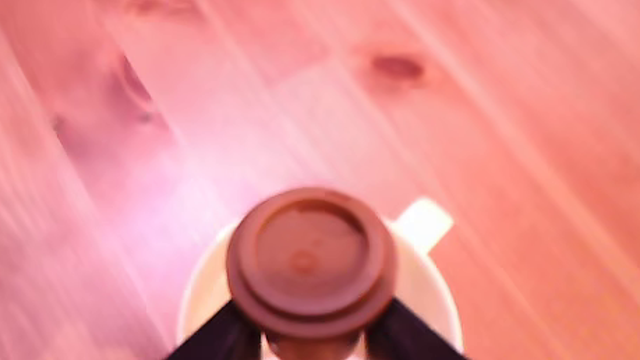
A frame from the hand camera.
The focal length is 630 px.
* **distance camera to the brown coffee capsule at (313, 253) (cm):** 10.0
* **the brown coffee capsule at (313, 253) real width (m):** 0.026
